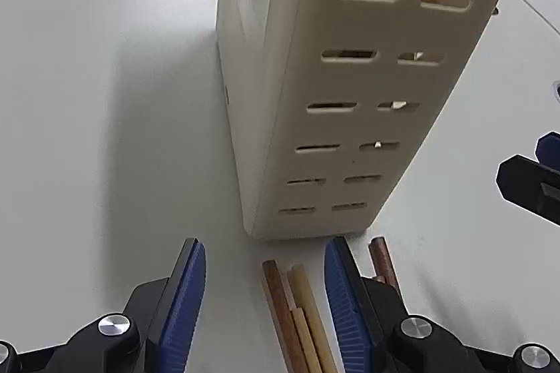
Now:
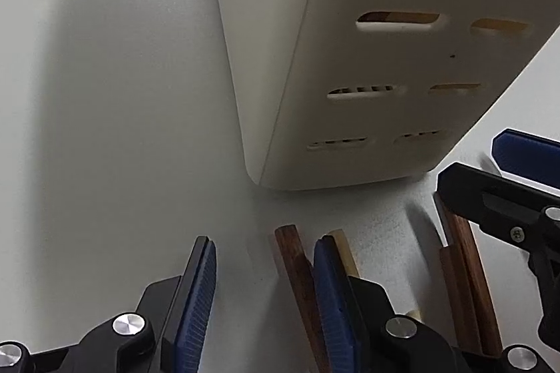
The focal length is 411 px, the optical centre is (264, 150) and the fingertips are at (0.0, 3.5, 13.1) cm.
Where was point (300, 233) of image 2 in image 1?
[279, 268]
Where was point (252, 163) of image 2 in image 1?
[248, 216]
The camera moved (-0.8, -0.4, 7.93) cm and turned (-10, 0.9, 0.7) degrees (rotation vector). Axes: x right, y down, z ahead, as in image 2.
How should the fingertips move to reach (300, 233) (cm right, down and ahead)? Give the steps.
Same point in image 1: (279, 268)
Lens distortion: too large to triangulate
Depth: about 12.9 cm
Right of the camera = (x - centre x) * depth / focal length = (300 - 264) * 12.9 / 411 = 1.1 cm
Down from the camera = (y - centre y) * depth / focal length = (233 - 150) * 12.9 / 411 = 2.6 cm
Offset = (right, down, depth) - fingertips = (1.1, 2.6, 12.9) - (0.0, 3.5, 13.1) = (1.1, -0.9, -0.2) cm
Would closing now pinch that exact spot? yes
